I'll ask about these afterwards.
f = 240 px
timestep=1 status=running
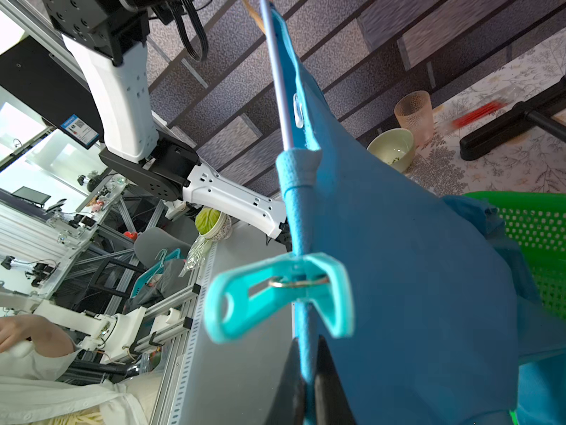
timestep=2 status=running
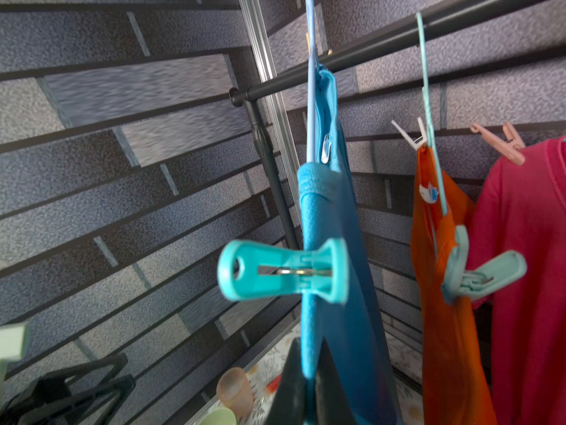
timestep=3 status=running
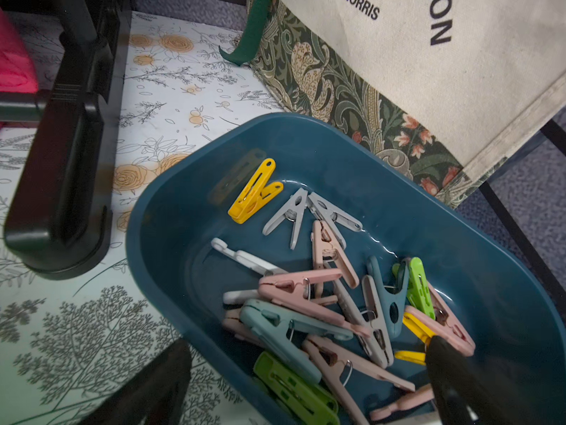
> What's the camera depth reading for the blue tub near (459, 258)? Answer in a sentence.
From where the picture was taken, the blue tub near (459, 258) is about 16.8 centimetres away.
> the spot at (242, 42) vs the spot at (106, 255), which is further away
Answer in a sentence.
Of the spot at (242, 42) and the spot at (106, 255), the more remote from the camera is the spot at (242, 42).
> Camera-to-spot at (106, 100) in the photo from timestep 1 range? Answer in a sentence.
The range from the camera to the spot at (106, 100) in the photo from timestep 1 is 32.3 centimetres.
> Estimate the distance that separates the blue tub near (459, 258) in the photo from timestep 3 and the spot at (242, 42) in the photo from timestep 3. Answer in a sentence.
Going straight from the blue tub near (459, 258) in the photo from timestep 3 to the spot at (242, 42) in the photo from timestep 3 covers 32.1 centimetres.
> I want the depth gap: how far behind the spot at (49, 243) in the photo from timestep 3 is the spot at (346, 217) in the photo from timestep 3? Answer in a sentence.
The depth gap between the spot at (49, 243) in the photo from timestep 3 and the farther spot at (346, 217) in the photo from timestep 3 is 6.8 centimetres.
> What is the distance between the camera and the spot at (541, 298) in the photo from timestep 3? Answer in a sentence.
The camera is separated from the spot at (541, 298) in the photo from timestep 3 by 13.8 centimetres.
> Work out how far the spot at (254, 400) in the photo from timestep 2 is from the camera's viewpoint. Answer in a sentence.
The spot at (254, 400) in the photo from timestep 2 appears at a camera distance of 66.6 centimetres.
